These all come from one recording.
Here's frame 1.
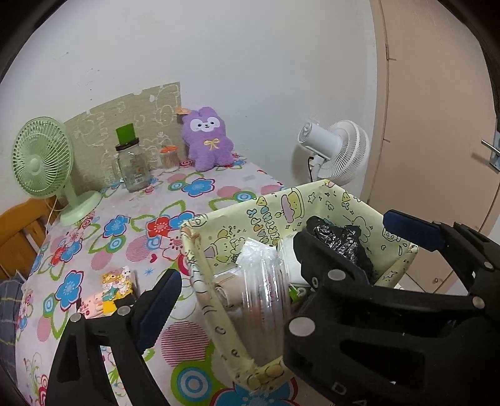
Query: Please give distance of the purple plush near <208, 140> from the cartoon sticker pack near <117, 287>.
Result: 17.4 inches
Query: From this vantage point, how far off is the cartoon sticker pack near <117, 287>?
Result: 7.8 inches
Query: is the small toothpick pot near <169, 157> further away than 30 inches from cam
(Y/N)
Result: N
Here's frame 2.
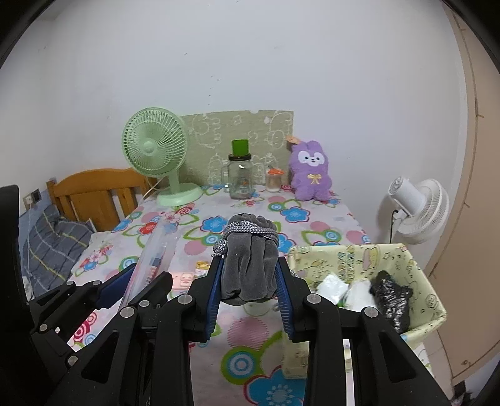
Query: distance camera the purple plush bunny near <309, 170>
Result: 22.8 inches
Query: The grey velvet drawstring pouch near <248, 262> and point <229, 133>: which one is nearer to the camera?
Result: The grey velvet drawstring pouch near <248, 262>
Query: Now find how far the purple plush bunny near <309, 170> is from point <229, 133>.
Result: 12.4 inches
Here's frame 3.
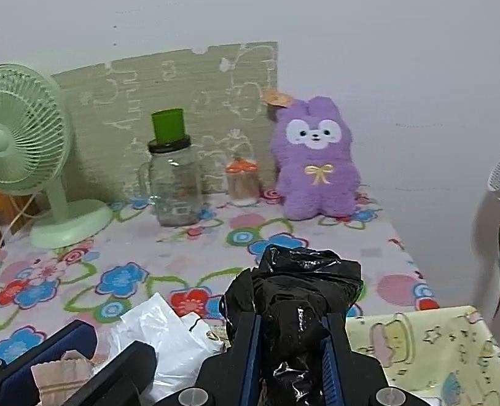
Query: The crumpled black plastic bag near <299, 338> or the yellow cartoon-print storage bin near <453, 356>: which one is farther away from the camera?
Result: The yellow cartoon-print storage bin
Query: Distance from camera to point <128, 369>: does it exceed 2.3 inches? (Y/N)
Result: Y
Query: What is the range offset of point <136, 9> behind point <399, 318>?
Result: 15.2 inches
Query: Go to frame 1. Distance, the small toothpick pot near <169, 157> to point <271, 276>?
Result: 19.6 inches
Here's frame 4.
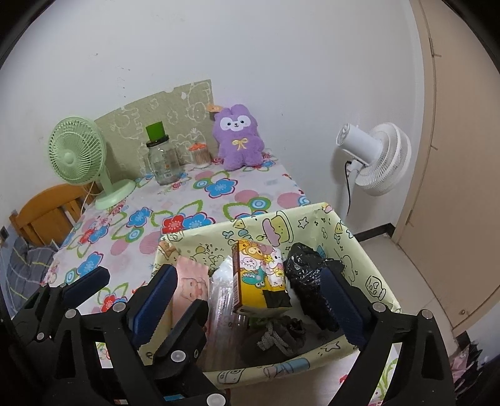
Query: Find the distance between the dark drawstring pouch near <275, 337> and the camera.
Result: 5.3 inches
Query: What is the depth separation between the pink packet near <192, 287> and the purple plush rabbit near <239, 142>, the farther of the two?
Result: 13.6 inches
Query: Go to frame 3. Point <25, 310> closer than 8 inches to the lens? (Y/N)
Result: N
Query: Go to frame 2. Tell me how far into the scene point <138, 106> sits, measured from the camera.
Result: 23.6 inches
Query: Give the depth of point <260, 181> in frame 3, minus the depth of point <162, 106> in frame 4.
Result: 8.4 inches
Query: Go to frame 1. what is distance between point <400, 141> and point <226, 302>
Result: 45.1 inches
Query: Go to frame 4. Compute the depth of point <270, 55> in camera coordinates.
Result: 18.8 inches
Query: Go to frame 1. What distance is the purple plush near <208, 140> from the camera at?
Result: 19.9 inches
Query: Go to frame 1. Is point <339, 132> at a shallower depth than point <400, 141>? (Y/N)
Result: Y
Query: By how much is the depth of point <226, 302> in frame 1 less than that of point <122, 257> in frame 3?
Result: 15.2 inches
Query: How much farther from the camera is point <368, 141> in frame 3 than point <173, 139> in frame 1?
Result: 5.2 inches
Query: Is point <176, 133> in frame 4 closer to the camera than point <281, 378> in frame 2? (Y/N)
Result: N
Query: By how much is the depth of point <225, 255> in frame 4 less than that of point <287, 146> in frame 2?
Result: 17.6 inches
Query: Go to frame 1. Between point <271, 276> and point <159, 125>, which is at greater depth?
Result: Point <159, 125>
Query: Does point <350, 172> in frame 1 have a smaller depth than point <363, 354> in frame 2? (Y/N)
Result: N
